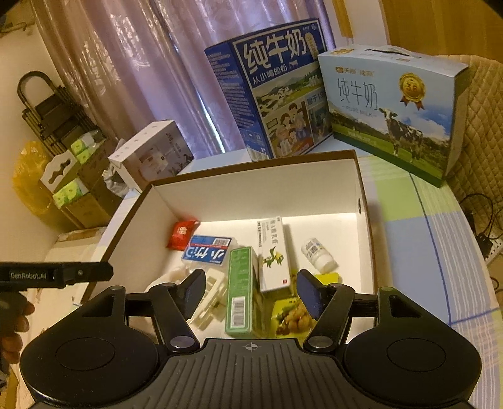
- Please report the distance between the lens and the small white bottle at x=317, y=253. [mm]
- 298 mm.
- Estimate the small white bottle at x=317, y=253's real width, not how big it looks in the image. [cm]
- 2.8 cm.
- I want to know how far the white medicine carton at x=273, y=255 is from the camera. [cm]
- 30.8 cm.
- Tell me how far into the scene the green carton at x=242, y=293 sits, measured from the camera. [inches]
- 10.2 in.
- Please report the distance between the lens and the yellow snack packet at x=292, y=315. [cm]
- 26.4 cm.
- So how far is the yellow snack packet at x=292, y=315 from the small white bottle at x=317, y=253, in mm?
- 86 mm.
